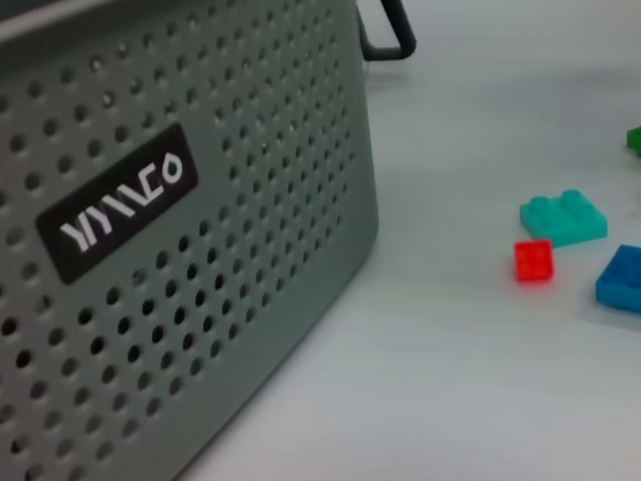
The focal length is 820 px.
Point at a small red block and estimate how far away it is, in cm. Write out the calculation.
Location: (535, 264)
Opposite edges: (532, 242), (535, 279)
Apparent size = √((535 - 532)² + (279 - 242)²) = 37 px
True size ≈ 1.6 cm
Depth = focal length × true size / apparent size = 820 × 1.6 / 37 = 35.5 cm
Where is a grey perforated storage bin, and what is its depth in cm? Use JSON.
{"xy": [131, 291], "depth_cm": 23.7}
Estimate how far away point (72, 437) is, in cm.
22.7
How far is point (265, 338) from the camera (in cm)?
30.3
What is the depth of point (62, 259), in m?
0.215
